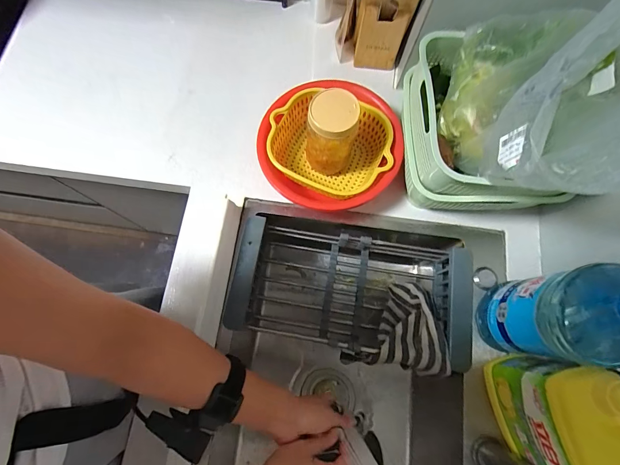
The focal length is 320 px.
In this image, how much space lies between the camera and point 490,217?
0.560 metres

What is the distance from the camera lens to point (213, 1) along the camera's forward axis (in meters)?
0.649

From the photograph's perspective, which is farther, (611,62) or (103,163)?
(103,163)

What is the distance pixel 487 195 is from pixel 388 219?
157mm

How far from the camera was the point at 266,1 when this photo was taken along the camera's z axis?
2.145 ft

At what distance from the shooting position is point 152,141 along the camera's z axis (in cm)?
59.9

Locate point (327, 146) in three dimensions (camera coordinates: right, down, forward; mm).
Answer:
(25, -127, 469)

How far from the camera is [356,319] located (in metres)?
0.585

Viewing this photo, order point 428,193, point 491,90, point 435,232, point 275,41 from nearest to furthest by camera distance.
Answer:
point 491,90, point 428,193, point 435,232, point 275,41

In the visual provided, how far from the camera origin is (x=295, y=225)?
1.882 ft

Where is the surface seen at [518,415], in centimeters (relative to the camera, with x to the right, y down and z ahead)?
(25.3, 22.2, 40.8)

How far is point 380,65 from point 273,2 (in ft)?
0.864

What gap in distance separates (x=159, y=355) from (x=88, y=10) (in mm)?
762

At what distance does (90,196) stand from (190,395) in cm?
73.2

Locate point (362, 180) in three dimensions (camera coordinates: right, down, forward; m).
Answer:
(0.090, -0.092, 0.569)

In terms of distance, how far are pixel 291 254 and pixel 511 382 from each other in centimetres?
44.9

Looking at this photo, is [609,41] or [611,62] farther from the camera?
[611,62]

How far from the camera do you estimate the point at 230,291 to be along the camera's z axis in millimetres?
527

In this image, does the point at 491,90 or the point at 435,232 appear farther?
the point at 435,232

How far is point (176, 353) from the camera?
12.31 inches

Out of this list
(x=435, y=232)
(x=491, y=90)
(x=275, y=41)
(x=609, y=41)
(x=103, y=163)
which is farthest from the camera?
(x=275, y=41)

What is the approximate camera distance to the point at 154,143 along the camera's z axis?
59.6 centimetres

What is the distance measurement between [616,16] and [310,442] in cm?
49.3
